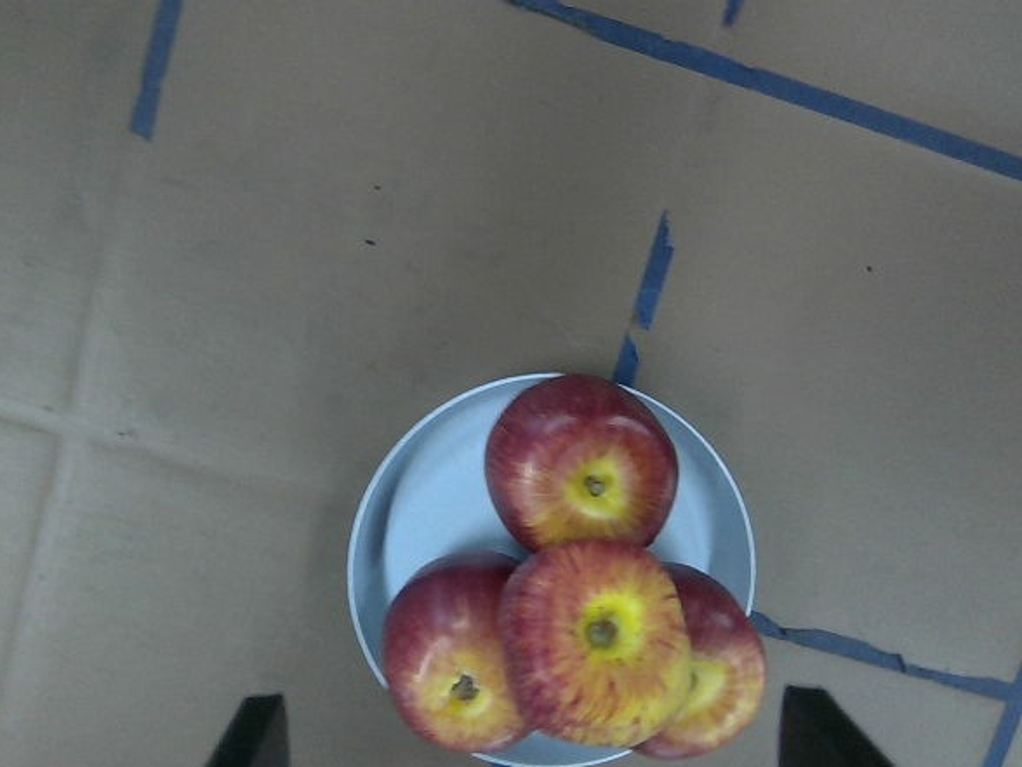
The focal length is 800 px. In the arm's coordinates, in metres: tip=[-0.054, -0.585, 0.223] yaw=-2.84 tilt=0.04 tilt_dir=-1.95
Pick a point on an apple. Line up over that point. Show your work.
Apple: pixel (579, 456)
Where the gripper would land: (487, 515)
Gap right in the image ≈ 0.033 m
Gap up in the image ≈ 0.034 m
Image right, in the arm's axes = (cos(yaw), sin(yaw)) = (cos(-2.84), sin(-2.84)) = (-0.955, -0.297)
Image up, in the arm's axes = (-sin(yaw), cos(yaw)) = (0.297, -0.955)
Move = gap right · image right + gap up · image up = 0.033 · (-0.955, -0.297) + 0.034 · (0.297, -0.955) = (-0.021, -0.042) m
New position = tip + move = (-0.054, -0.585) + (-0.021, -0.042) = (-0.075, -0.627) m
Distance to move = √((-0.021)² + (-0.042)²) = 0.047 m
Lined up already (within 0.02 m)? 0.047 ≥ 0.02, so no
